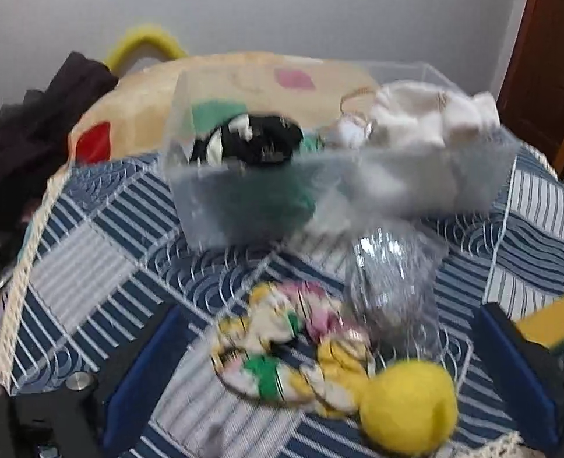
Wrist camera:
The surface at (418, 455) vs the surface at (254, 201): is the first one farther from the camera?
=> No
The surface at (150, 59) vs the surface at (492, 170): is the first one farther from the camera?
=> Yes
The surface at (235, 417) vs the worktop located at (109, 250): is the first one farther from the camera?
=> No
